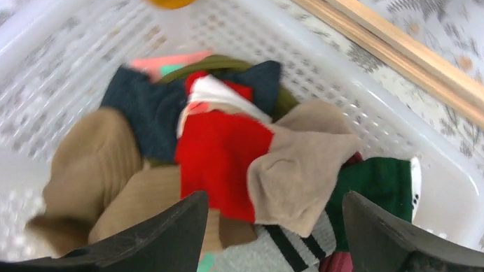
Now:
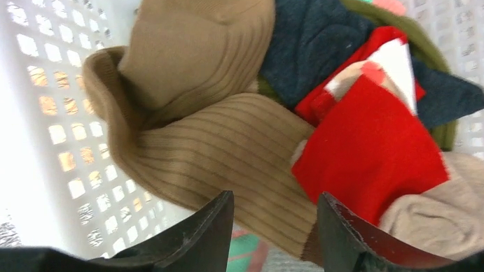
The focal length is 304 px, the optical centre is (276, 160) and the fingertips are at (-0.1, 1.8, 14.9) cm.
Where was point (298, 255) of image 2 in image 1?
[220, 246]
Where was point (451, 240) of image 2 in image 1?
[289, 172]
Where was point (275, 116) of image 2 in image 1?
[154, 177]
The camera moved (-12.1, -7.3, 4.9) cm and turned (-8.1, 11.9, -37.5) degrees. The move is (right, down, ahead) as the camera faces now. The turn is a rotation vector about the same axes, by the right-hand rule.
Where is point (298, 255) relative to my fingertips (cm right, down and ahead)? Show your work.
Same point in image 1: (220, 246)
Lens distortion: small
With the camera's turn undone = (220, 246) rotated by (8.1, -11.9, 37.5) degrees = (127, 134)
Disparity in x = 127 − 298 = -171 px
Pixels from centre = 127 − 276 = -149 px
Depth = (focal length × move right − pixels from centre × move ahead) ÷ disparity = (304 × (-12.1) − (-149) × 4.9) ÷ (-171) = (-3678.4 − (-730.1)) ÷ (-171) = -2948.3 ÷ (-171) = 17.2 cm
Right of the camera = (x − centre x) × depth ÷ focal length = (298 − 276) × 17.2 ÷ 304 = 1.2 cm
Down from the camera = (y − centre y) × depth ÷ focal length = (255 − 160) × 17.2 ÷ 304 = 5.4 cm
From the fingertips = (right, down, depth) − fingertips = (1.2, 5.4, 17.2) − (-0.1, 1.8, 14.9) = (1.3, 3.6, 2.3) cm
If I closed now, would that point be between the fingertips? no
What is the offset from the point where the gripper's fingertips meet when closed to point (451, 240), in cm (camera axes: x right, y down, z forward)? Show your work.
Same point in image 1: (289, 172)
Lens distortion: small
With the camera's turn undone = (289, 172) rotated by (8.1, -11.9, 37.5) degrees = (233, 117)
Disparity in x = 233 − 451 = -218 px
Pixels from centre = 233 − 276 = -43 px
Depth = (focal length × move right − pixels from centre × move ahead) ÷ disparity = (304 × (-12.1) − (-43) × 4.9) ÷ (-218) = (-3678.4 − (-210.7)) ÷ (-218) = -3467.7 ÷ (-218) = 15.9 cm
Right of the camera = (x − centre x) × depth ÷ focal length = (451 − 276) × 15.9 ÷ 304 = 9.2 cm
Down from the camera = (y − centre y) × depth ÷ focal length = (240 − 160) × 15.9 ÷ 304 = 4.2 cm
From the fingertips = (right, down, depth) − fingertips = (9.2, 4.2, 15.9) − (-0.1, 1.8, 14.9) = (9.3, 2.4, 1.0) cm
If I closed now, would that point be between the fingertips? no
